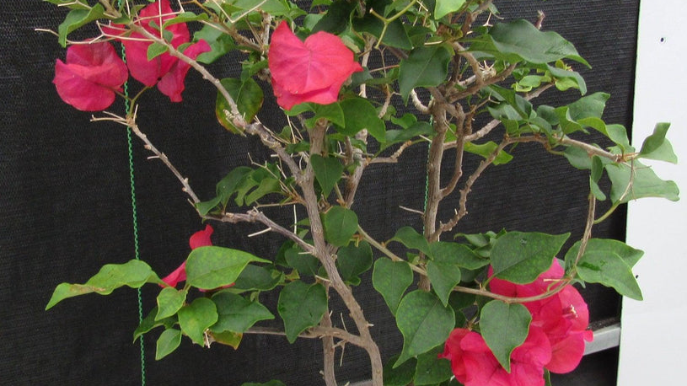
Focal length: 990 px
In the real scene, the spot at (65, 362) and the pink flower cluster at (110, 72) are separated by 0.364 m, point to point.
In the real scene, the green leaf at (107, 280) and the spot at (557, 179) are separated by 0.676 m, point to point.
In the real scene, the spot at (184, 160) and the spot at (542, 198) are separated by 0.418 m, point to point.
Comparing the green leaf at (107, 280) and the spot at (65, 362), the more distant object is the spot at (65, 362).
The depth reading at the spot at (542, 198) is 1.079 m.
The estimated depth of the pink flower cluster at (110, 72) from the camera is 0.589 m.
